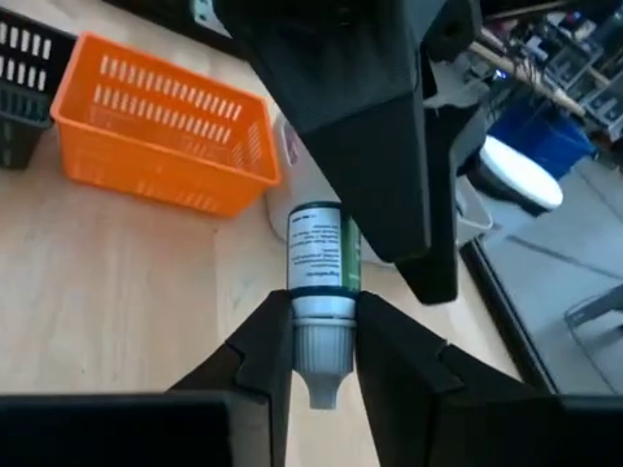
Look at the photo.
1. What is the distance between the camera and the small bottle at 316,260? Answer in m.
Approx. 0.10 meters
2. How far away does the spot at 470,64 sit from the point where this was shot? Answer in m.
Approx. 4.57 meters
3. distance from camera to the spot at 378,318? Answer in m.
Approx. 0.09 meters
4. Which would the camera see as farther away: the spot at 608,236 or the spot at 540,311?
The spot at 608,236
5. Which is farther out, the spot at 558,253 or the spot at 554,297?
The spot at 558,253
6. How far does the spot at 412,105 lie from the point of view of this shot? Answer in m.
Approx. 0.09 meters
